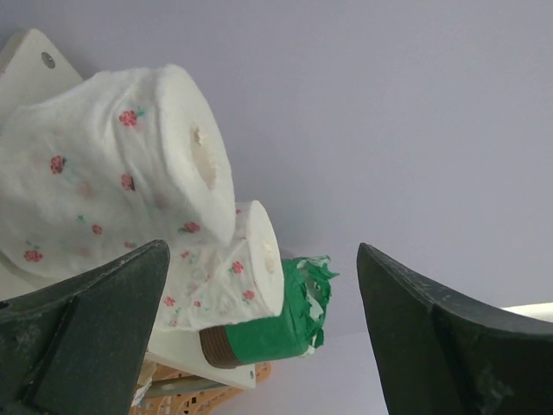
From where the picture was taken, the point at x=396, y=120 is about 16 in away.
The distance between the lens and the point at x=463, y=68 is 14 in.
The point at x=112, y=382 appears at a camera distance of 4 in.
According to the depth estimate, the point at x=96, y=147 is 6 in from the camera.
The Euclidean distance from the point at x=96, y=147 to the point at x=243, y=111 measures 9 in.
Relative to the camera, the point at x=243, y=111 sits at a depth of 15 in.
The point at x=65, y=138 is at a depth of 6 in.
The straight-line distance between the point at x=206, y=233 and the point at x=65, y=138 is 3 in.
